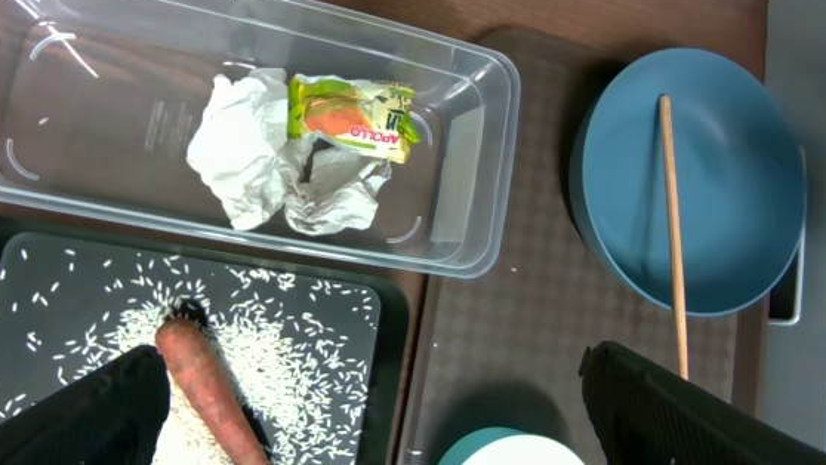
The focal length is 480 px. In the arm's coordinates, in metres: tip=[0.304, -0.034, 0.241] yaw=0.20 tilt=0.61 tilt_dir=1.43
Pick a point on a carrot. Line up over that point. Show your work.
Carrot: pixel (196, 369)
Where the gripper would land: (288, 285)
Offset right in the image ~ -0.057 m
Offset up in the image ~ -0.050 m
Image right, in the arm's axes = (cos(yaw), sin(yaw)) = (cos(0.20), sin(0.20)) = (0.980, 0.199)
Image up, in the arm's axes = (-sin(yaw), cos(yaw)) = (-0.199, 0.980)
Move = offset right * image right + offset up * image up = -0.057 * (0.980, 0.199) + (-0.050) * (-0.199, 0.980) = (-0.046, -0.060) m
Goal = tip + move = (0.304, -0.034) + (-0.046, -0.060) = (0.258, -0.094) m
Distance to move = sqrt((-0.046)**2 + (-0.060)**2) = 0.076 m
Lined up already (within 0.02 m)? 0.076 >= 0.02, so no
